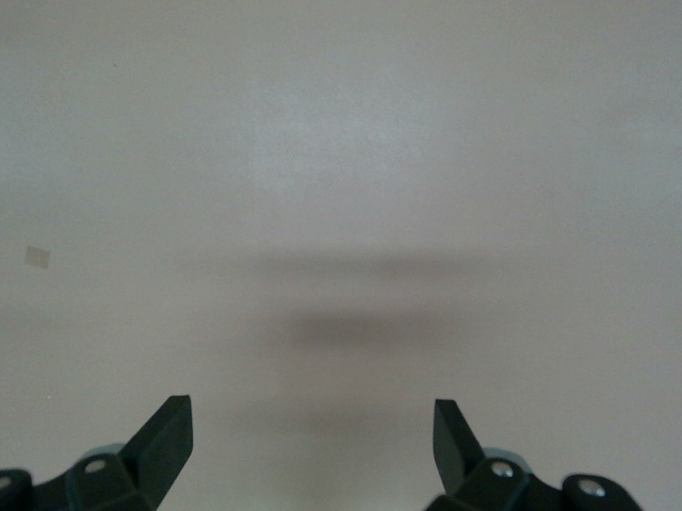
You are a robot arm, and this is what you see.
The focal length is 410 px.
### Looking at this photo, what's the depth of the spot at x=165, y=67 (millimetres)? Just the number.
489

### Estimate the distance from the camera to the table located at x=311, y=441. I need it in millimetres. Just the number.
567

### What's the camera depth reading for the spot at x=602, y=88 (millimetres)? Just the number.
494

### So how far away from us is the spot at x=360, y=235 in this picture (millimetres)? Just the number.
522

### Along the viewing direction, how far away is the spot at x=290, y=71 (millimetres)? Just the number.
490

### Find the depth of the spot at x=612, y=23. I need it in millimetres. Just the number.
482

